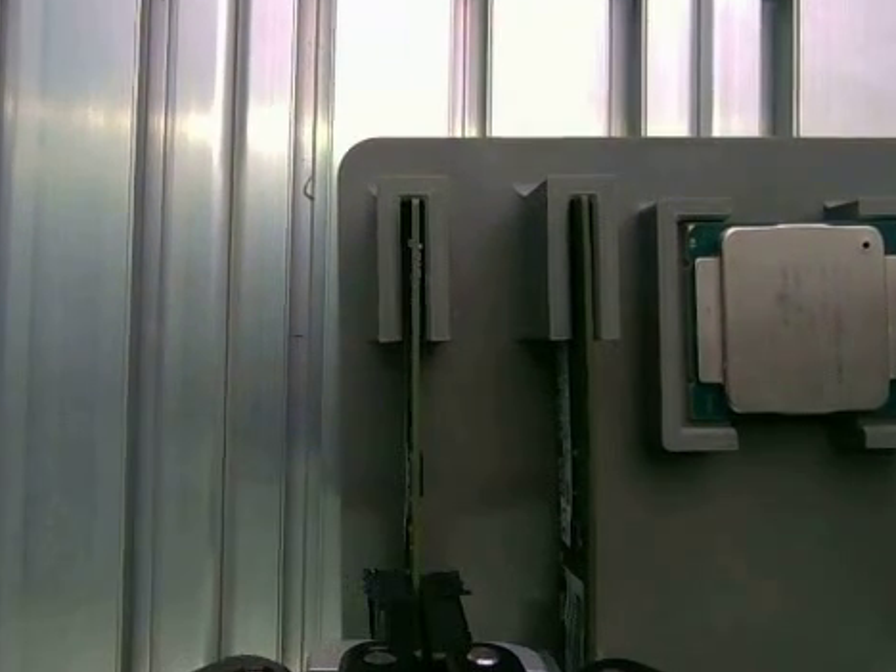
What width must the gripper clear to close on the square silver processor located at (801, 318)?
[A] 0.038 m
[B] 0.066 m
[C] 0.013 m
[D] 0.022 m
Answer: A
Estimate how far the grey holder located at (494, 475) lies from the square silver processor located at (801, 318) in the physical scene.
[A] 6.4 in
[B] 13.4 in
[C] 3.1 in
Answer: C
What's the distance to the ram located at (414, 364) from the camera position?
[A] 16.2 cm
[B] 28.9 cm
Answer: A
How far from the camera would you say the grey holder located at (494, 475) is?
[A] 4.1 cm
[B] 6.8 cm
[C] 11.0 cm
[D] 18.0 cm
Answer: D
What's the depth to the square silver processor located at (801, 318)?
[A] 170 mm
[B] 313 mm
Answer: A
